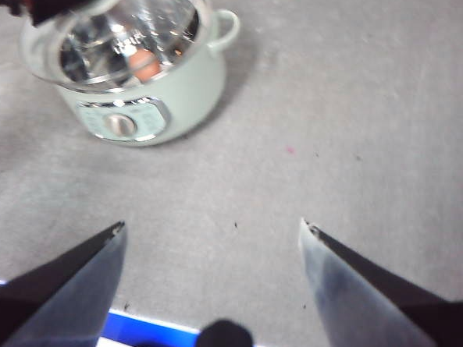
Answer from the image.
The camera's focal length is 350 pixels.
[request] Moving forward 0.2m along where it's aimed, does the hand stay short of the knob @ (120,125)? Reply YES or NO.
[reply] YES
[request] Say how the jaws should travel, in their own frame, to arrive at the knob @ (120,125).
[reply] 0.125m left, 0.045m down, 0.329m forward
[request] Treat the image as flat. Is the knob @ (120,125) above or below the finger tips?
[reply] above
